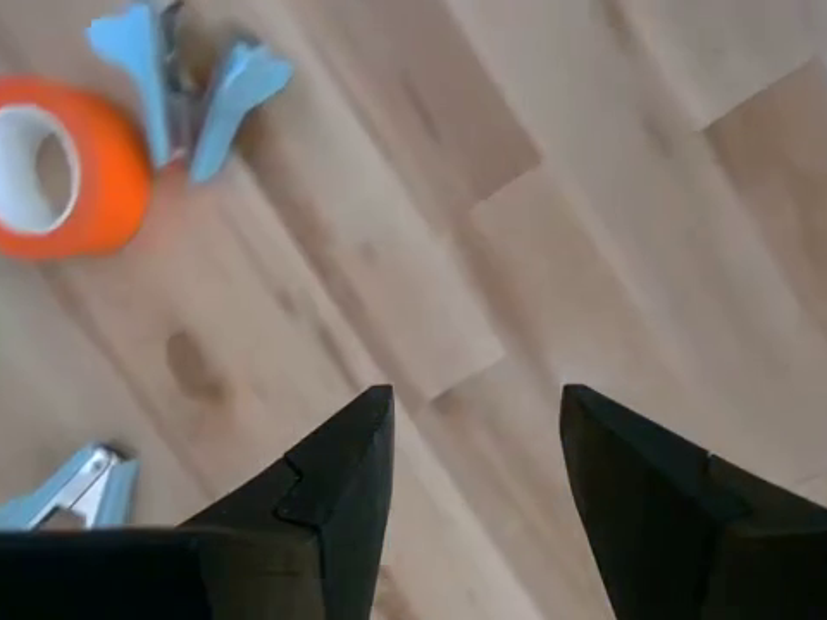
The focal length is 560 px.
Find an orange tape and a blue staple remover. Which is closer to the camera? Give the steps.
Orange tape: at (14, 111), depth ≈ 18.7 cm
Blue staple remover: at (87, 489), depth ≈ 22.5 cm
Comparison: 18.7 < 22.5
Closer: orange tape
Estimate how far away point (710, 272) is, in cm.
18.0
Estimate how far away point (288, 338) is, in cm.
21.0
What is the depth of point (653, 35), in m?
0.17
